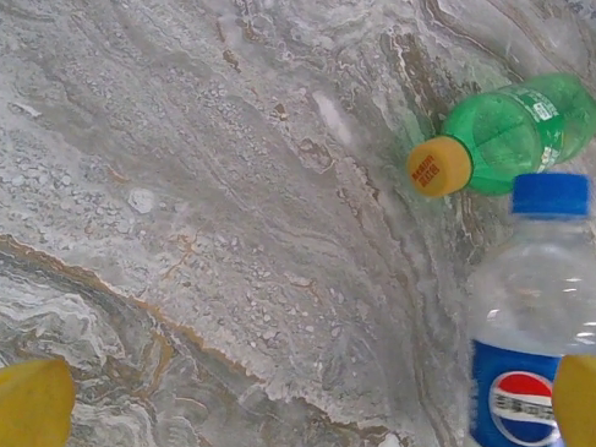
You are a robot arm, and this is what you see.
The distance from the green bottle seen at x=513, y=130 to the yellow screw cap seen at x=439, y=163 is 5.1 cm.
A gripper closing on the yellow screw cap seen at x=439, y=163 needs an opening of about 3.2 cm.
